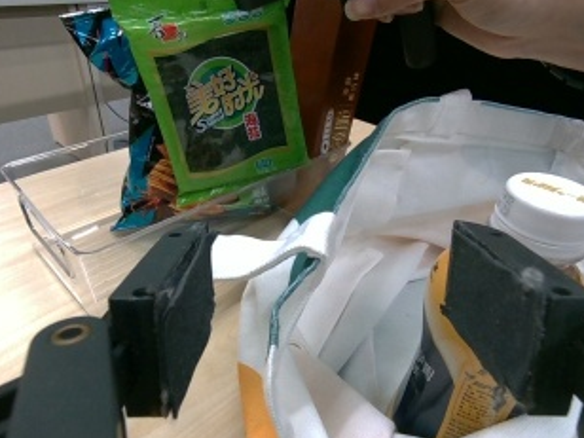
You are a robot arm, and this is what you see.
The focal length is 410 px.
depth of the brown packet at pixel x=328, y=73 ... 32.8 cm
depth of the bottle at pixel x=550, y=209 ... 12.6 cm
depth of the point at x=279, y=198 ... 38.6 cm
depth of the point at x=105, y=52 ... 31.7 cm
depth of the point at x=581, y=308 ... 6.6 cm
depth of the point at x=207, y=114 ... 29.8 cm
